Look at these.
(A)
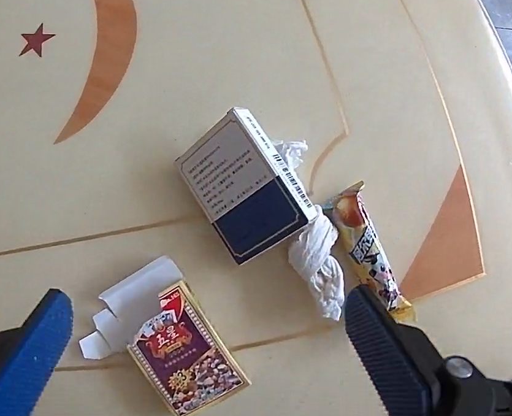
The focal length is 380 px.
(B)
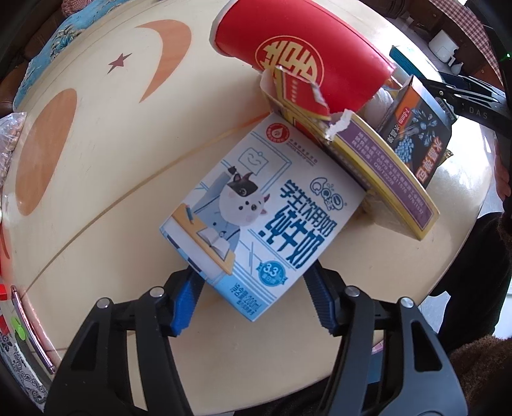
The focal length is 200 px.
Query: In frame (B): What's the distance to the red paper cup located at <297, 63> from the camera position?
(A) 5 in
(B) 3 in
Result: (B)
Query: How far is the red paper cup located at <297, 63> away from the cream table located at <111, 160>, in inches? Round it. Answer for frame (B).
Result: 6 in
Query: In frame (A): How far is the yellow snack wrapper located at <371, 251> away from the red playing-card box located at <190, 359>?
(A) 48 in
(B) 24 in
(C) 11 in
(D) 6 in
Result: (D)
